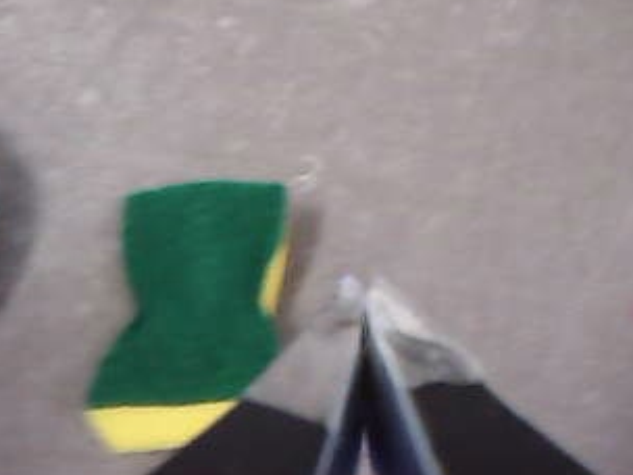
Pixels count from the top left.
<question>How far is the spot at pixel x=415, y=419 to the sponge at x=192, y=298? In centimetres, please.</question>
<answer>Straight line: 26.6 centimeters.</answer>
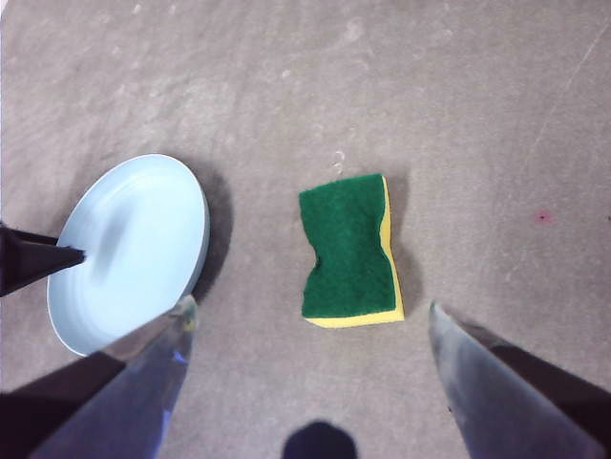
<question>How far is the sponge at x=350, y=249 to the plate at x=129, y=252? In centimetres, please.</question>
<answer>Straight line: 25.7 centimeters.</answer>
